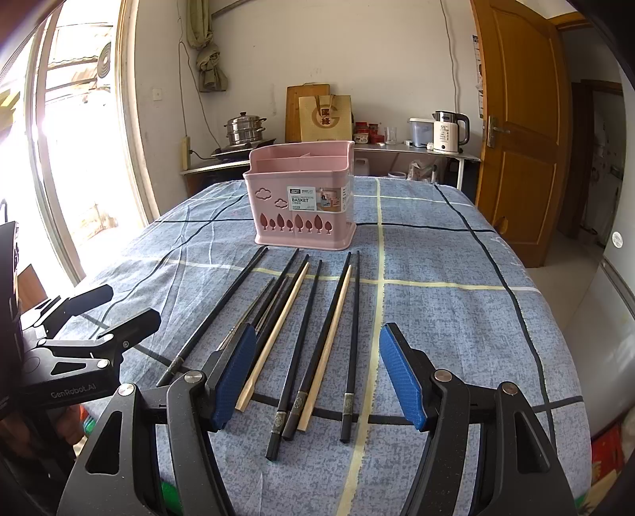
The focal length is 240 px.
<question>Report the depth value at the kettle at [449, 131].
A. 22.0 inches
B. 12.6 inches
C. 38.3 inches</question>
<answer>C</answer>
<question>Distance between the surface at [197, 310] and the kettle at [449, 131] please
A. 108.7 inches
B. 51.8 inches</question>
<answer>B</answer>
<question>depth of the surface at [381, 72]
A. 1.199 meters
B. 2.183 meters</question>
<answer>A</answer>
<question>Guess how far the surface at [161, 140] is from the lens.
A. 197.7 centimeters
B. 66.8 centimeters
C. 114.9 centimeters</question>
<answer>C</answer>
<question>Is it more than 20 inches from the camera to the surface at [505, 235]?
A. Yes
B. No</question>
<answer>A</answer>
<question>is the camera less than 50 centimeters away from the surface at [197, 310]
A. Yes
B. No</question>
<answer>A</answer>
